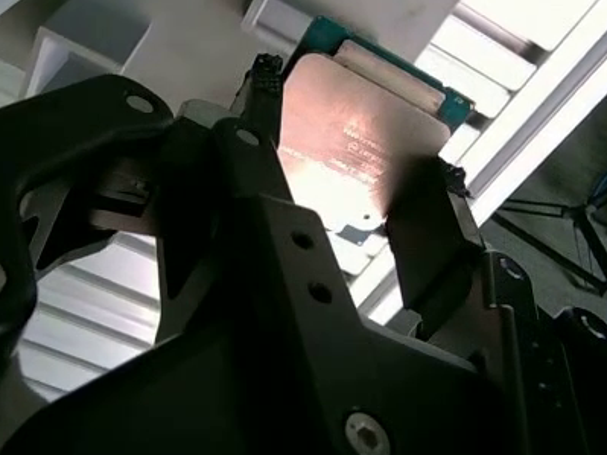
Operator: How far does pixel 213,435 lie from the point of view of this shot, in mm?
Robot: 66mm
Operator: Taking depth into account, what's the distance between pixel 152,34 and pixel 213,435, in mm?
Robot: 224mm
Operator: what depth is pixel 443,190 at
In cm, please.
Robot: 14.2cm
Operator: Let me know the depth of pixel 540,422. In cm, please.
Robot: 7.9cm
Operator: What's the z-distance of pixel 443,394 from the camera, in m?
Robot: 0.084m
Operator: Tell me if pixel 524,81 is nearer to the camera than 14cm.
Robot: No
